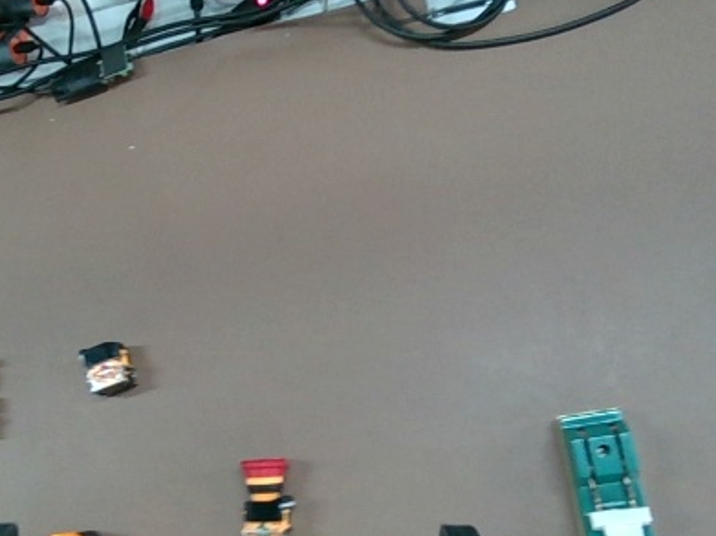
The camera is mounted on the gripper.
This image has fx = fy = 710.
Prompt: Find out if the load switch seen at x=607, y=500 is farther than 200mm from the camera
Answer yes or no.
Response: yes

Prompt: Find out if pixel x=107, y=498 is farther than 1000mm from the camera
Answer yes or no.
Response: no

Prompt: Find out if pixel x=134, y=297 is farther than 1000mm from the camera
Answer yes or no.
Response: no

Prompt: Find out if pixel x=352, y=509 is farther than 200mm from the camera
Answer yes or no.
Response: yes

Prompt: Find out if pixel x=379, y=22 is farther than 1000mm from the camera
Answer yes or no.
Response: no

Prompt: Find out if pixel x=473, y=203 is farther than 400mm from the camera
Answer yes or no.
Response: yes

